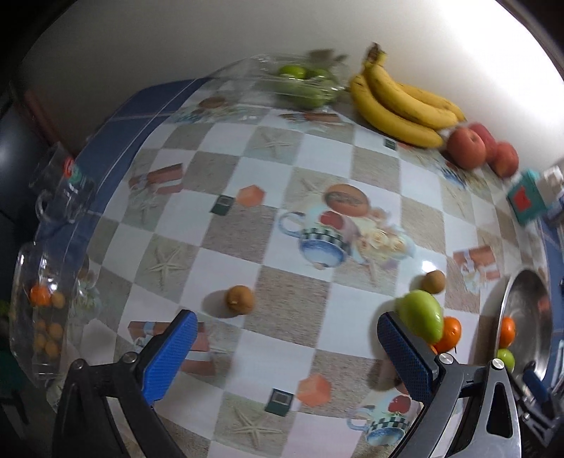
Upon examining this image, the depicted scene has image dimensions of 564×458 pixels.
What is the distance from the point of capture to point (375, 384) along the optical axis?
6.28 inches

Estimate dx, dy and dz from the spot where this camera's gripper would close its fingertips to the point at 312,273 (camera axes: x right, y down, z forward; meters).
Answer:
(0.026, -0.011, 0.070)

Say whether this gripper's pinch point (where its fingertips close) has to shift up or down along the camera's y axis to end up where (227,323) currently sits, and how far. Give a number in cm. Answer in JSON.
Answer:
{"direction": "down", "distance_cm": 3.4}

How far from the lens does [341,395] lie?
157mm

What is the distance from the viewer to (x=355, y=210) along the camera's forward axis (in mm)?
224

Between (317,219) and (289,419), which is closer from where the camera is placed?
(289,419)

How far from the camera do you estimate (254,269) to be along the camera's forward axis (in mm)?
202

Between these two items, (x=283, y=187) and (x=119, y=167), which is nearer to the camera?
(x=283, y=187)

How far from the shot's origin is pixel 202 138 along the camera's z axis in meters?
0.266

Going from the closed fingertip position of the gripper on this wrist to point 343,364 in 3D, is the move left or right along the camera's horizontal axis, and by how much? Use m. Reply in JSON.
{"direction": "right", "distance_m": 0.052}

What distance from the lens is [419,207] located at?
22.7 cm

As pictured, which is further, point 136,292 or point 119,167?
point 119,167

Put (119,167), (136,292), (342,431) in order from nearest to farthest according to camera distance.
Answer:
(342,431) < (136,292) < (119,167)

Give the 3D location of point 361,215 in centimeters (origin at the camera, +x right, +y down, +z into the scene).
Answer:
(8.2, -3.5, 22.2)

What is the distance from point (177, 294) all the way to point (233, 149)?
0.190 metres

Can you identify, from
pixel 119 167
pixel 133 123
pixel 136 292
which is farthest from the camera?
pixel 133 123

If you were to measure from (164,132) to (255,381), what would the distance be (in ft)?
1.204

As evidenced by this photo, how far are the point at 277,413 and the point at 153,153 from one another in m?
0.364

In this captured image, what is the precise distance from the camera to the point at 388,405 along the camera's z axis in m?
0.149

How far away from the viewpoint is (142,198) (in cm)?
23.4

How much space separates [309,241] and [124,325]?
0.221 meters

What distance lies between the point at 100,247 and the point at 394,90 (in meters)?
0.463

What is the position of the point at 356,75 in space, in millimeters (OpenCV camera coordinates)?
(110, -268, 243)

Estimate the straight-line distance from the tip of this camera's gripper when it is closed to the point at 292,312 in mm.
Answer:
61

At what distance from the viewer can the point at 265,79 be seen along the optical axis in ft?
0.866

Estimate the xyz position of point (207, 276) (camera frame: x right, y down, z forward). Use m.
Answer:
(-0.076, 0.027, 0.199)

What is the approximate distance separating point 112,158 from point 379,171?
17.18 inches
